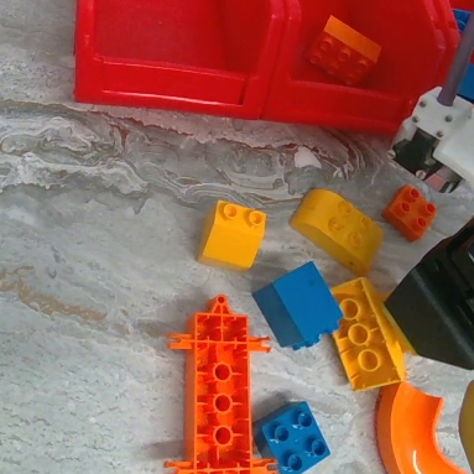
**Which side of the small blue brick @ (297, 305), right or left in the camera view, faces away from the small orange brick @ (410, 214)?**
left

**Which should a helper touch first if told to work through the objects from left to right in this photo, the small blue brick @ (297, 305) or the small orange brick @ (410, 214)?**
the small blue brick

